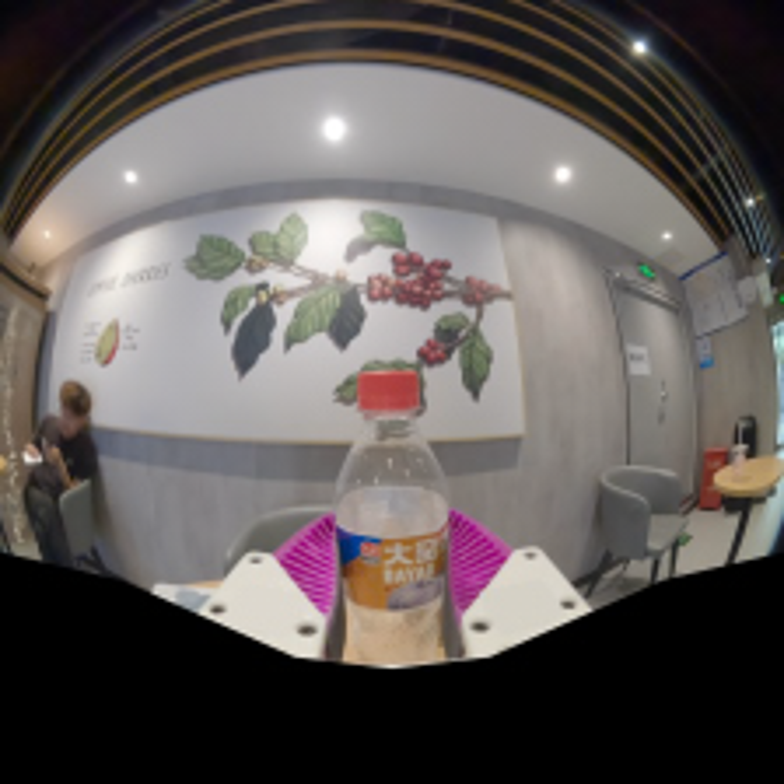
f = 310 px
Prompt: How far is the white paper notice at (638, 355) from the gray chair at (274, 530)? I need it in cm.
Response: About 244.4 cm.

